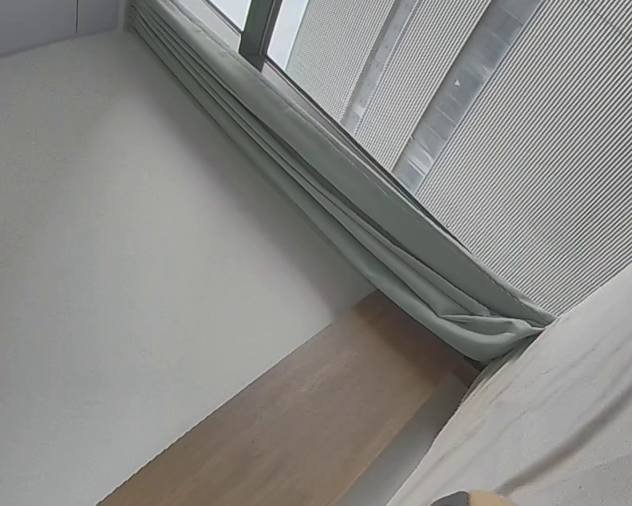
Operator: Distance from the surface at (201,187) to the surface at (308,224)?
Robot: 436 mm
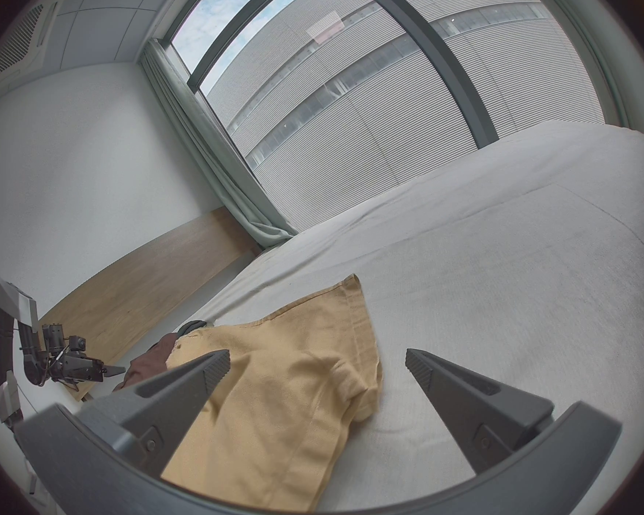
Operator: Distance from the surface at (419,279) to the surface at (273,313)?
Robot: 277 mm
